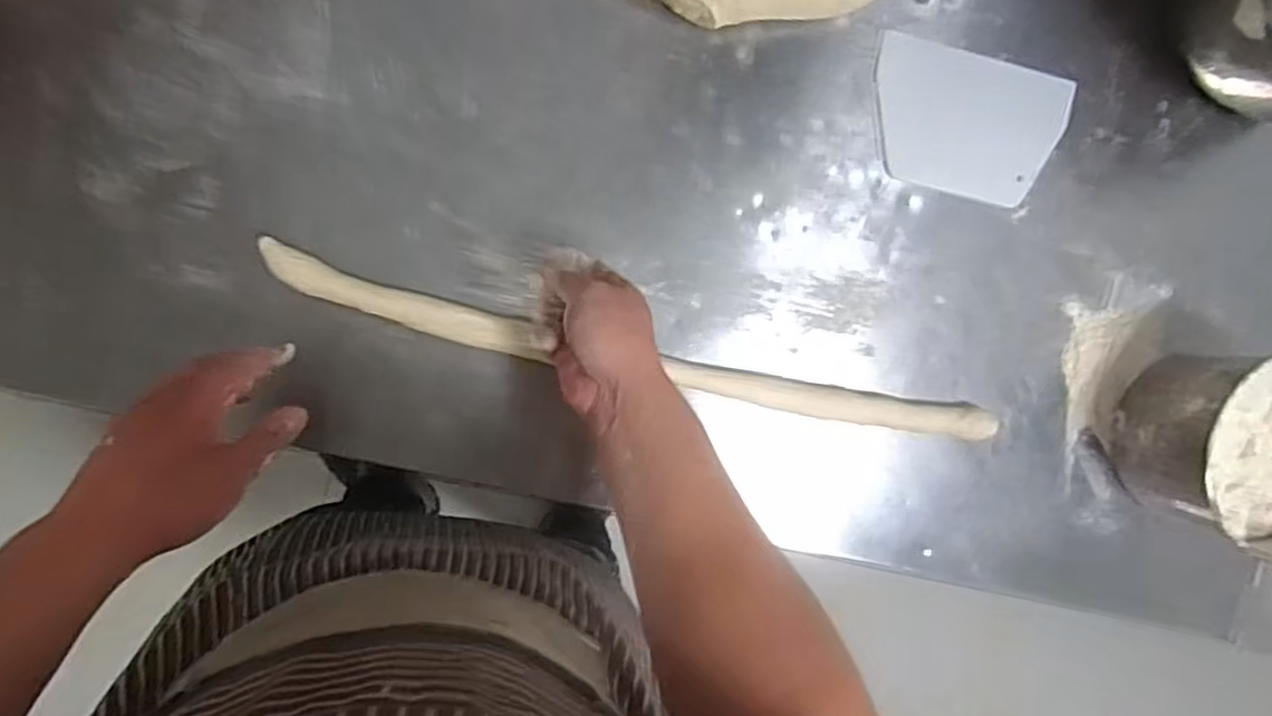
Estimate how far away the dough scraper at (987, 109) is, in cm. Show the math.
Edges: (874, 75), (1067, 128)
Actual span ≈ 17.9 cm
Apparent span = √((1067 − 874)² + (128 − 75)²) = 200 px
Focal length ≈ 750 px
Depth = focal length × actual span ÷ apparent span = 750 × 17.9 ÷ 200 = 67.1 cm
